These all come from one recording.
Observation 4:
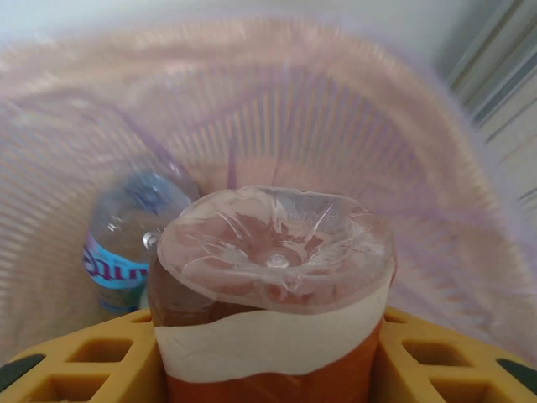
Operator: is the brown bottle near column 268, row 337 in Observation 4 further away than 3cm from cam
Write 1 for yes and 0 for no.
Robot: 1
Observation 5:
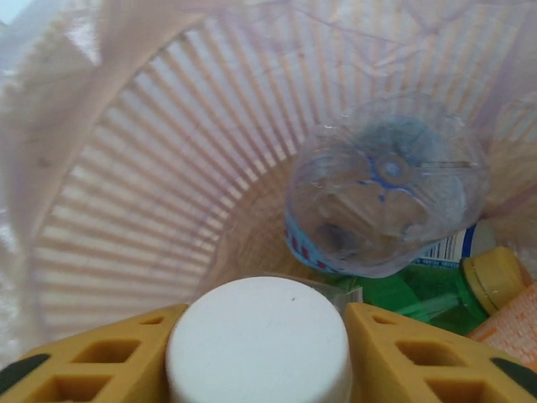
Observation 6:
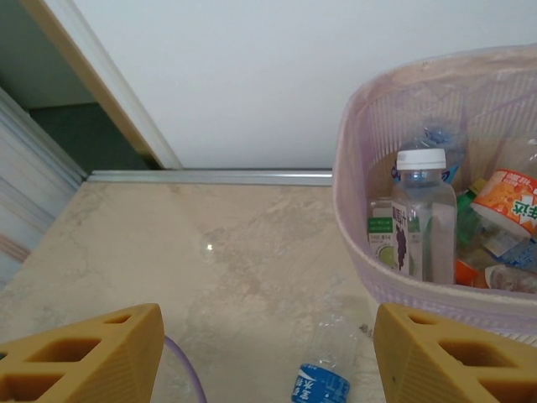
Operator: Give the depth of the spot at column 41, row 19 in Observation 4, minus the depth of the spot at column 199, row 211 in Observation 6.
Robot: -37.9cm.
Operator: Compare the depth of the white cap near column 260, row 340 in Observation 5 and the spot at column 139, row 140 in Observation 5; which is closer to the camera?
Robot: The white cap near column 260, row 340 in Observation 5.
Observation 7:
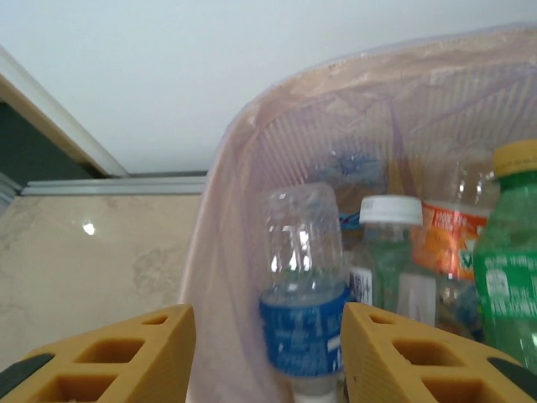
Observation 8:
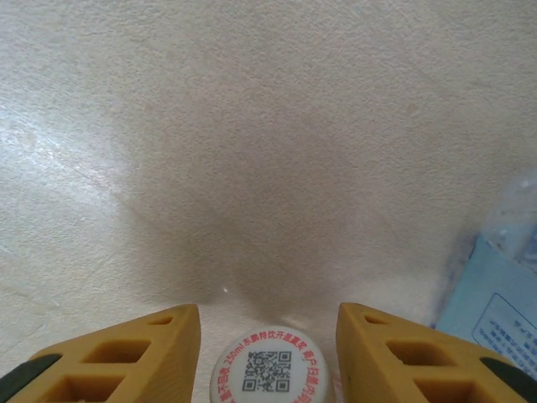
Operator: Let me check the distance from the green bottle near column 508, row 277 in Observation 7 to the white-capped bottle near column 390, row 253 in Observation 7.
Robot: Approximately 6.6cm.
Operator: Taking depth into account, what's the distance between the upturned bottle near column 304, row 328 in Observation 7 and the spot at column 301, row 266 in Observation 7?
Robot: Approximately 3.8cm.
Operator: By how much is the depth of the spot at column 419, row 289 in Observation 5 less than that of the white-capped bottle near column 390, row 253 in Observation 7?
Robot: 5.2cm.
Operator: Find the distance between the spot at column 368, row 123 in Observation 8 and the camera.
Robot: Approximately 8.1cm.
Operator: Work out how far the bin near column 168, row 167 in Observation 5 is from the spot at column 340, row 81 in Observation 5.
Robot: Approximately 6.3cm.
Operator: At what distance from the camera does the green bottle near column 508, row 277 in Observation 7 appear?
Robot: Approximately 15.8cm.
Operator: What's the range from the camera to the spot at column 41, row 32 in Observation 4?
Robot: Approximately 13.8cm.
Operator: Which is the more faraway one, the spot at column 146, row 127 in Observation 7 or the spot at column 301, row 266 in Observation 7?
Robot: The spot at column 146, row 127 in Observation 7.
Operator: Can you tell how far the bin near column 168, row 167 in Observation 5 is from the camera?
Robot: Approximately 11.1cm.
